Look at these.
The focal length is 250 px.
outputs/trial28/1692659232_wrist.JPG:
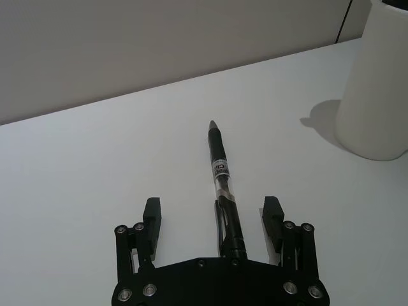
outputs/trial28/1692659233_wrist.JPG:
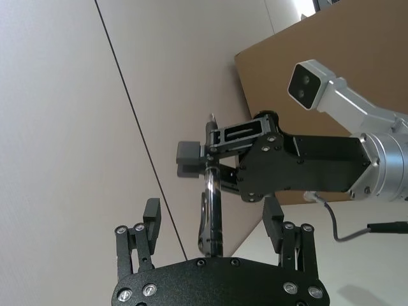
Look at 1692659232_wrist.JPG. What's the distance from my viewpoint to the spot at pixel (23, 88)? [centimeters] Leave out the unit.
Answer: 24.1
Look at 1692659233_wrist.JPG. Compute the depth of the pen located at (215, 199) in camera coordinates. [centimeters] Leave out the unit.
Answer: 16.5
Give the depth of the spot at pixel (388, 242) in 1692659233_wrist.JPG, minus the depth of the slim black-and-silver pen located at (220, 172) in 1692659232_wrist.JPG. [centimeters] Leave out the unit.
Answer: 29.9
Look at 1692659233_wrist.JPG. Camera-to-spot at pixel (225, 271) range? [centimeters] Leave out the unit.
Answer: 12.0
